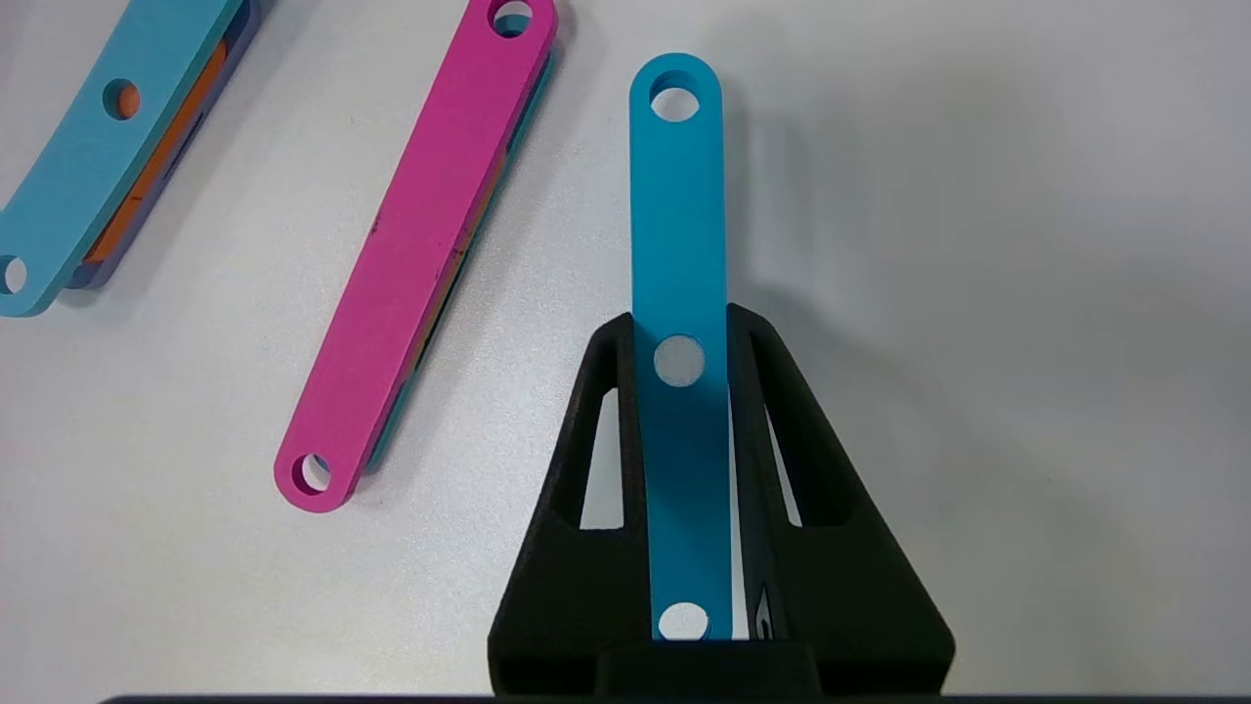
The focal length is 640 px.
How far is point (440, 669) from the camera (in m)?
0.16
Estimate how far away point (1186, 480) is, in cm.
13.7
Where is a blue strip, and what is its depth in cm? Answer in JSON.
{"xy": [678, 216], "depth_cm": 12.5}
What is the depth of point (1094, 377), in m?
0.14
